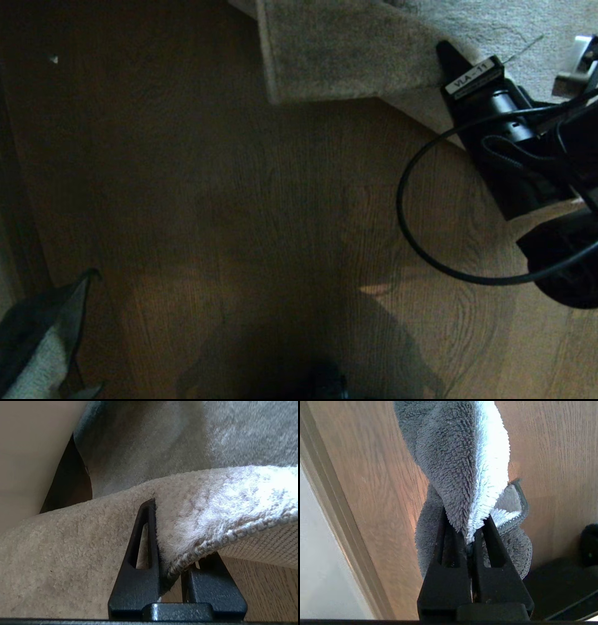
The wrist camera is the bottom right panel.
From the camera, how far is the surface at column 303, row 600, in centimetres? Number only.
34.1
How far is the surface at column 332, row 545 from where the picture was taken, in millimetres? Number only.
437
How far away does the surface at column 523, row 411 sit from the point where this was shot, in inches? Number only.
15.7
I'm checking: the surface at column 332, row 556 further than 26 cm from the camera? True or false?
True.
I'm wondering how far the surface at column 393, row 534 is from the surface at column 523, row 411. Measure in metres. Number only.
0.403
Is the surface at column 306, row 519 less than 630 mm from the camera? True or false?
True.
